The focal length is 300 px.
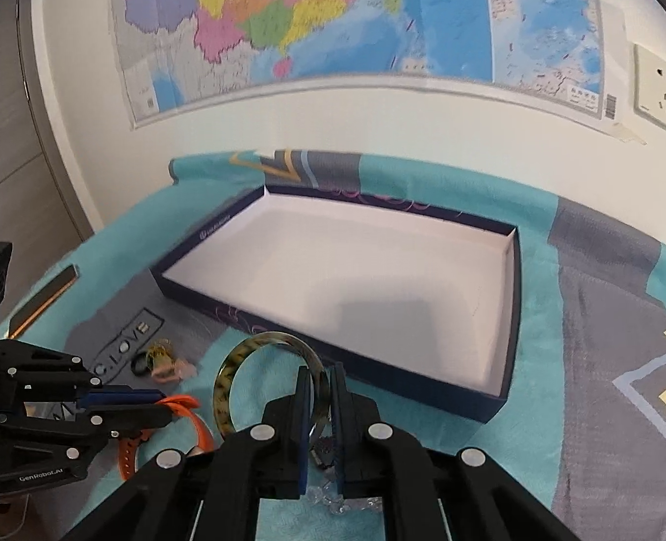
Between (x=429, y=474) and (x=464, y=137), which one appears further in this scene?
(x=464, y=137)

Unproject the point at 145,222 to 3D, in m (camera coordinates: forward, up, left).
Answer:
(0.408, 0.084, 0.296)

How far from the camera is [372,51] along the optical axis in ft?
0.961

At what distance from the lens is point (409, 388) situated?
0.508ft

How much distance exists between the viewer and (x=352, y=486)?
2.41 inches

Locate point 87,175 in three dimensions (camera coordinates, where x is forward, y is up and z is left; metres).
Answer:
(0.930, 0.447, 1.047)

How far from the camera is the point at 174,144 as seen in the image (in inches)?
21.92

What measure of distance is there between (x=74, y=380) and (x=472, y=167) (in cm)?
43.0

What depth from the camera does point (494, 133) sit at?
285mm

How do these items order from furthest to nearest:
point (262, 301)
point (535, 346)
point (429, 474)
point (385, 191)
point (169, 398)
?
1. point (385, 191)
2. point (262, 301)
3. point (535, 346)
4. point (169, 398)
5. point (429, 474)

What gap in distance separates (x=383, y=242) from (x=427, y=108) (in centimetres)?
18.1

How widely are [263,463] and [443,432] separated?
0.120 m

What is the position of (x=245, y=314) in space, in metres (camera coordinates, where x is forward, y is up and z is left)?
(0.193, -0.029, 0.058)

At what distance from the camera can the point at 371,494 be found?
62 mm

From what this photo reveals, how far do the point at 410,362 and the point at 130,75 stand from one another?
80.6cm

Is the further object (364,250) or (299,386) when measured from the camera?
(364,250)

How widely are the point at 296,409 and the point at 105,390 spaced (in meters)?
0.138

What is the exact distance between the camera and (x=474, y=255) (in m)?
0.261

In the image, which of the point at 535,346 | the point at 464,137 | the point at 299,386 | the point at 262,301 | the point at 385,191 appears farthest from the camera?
the point at 385,191

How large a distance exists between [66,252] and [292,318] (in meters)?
1.447

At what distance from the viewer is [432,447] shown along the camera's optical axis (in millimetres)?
138

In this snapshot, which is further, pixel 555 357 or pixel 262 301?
pixel 262 301

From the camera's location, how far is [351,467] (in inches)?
2.56
